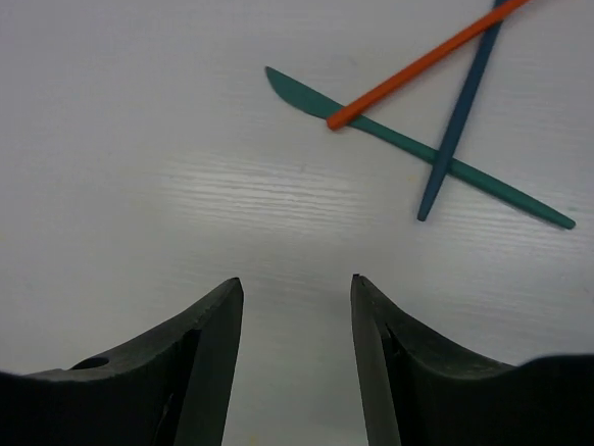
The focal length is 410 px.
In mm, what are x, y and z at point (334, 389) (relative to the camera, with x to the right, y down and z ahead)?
(21, 95, 227)

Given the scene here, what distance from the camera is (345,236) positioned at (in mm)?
233

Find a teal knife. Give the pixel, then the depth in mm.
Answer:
(410, 144), 224 mm

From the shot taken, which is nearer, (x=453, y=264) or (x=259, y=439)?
(x=453, y=264)

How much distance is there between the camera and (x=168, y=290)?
259 mm

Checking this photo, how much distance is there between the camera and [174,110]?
0.880ft

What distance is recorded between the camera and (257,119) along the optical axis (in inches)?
9.95

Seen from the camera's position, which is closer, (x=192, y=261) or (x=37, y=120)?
(x=192, y=261)

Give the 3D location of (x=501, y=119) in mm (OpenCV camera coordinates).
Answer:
(111, -56, 216)

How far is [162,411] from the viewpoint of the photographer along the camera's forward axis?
0.07 metres

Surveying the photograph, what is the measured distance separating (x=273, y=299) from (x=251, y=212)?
0.05 metres

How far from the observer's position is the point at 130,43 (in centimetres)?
28.1

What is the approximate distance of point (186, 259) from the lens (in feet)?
0.84

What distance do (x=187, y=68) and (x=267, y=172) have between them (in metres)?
0.09

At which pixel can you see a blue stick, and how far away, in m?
(461, 100), 0.218 m

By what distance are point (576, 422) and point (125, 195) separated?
0.919 ft

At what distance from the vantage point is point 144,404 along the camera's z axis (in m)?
0.06

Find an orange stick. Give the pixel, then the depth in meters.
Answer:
[441, 53], 0.221 meters

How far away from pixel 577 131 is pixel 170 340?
0.732 feet
